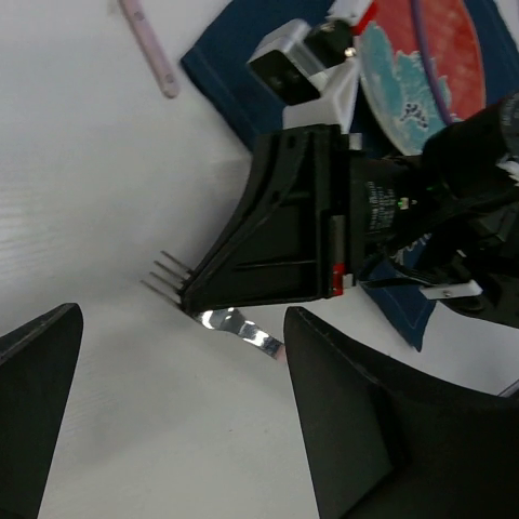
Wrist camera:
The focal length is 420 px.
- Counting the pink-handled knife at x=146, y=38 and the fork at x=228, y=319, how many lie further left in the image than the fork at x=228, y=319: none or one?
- one
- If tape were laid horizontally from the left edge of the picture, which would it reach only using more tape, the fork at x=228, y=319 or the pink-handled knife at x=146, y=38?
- the fork
